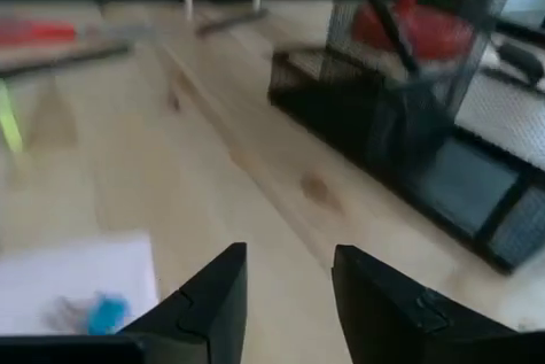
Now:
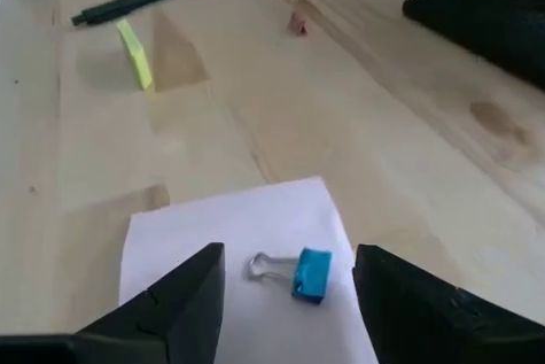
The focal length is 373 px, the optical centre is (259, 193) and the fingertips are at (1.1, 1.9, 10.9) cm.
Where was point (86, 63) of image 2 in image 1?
out of view
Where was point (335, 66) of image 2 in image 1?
[200, 140]
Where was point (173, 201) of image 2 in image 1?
[4, 255]
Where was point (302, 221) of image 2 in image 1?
[120, 275]
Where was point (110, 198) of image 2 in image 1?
out of view
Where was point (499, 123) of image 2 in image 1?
[322, 195]
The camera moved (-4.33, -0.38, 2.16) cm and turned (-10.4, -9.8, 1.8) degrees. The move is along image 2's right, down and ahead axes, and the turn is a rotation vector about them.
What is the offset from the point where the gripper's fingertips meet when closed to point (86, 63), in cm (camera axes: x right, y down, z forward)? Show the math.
In image 1: out of view, so can't triangulate
Estimated depth ~ 22.8 cm
Right of the camera = (x - centre x) * depth / focal length = (86 - 259) * 22.8 / 373 = -10.6 cm
Down from the camera = (y - centre y) * depth / focal length = (63 - 193) * 22.8 / 373 = -7.9 cm
Offset = (right, down, depth) - fingertips = (-10.6, -7.9, 22.8) - (1.1, 1.9, 10.9) = (-11.7, -9.8, 11.9) cm
Is that point where the fingertips would close? no
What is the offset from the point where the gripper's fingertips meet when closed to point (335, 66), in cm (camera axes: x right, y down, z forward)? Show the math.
In image 1: (200, 140)
Lens distortion: small
Without the rotation = (200, 140) rotated by (10.4, 9.8, -1.8) degrees = (261, 70)
Parallax in x = 261 - 335 = -74 px
Pixels from centre = 261 - 259 = 2 px
Depth = (focal length * move right - pixels from centre * move ahead) / parallax = (373 * (-4.33) - 2 * 2.16) / (-74) = (-1615.09 - 4.32) / (-74) = -1619.41 / (-74) = 21.9 cm
Right of the camera = (x - centre x) * depth / focal length = (335 - 259) * 21.9 / 373 = 4.5 cm
Down from the camera = (y - centre y) * depth / focal length = (66 - 193) * 21.9 / 373 = -7.5 cm
Offset = (right, down, depth) - fingertips = (4.5, -7.5, 21.9) - (1.1, 1.9, 10.9) = (3.4, -9.4, 11.0) cm
Is that point where the fingertips would close? no
